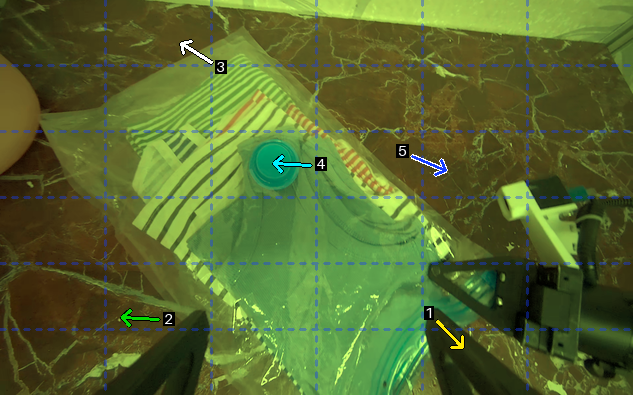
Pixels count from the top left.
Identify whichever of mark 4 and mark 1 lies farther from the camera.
Mark 4.
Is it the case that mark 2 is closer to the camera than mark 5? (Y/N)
Y
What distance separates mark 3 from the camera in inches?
Looks like 13.1 inches.
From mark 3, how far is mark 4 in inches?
Around 10.1 inches, point to point.
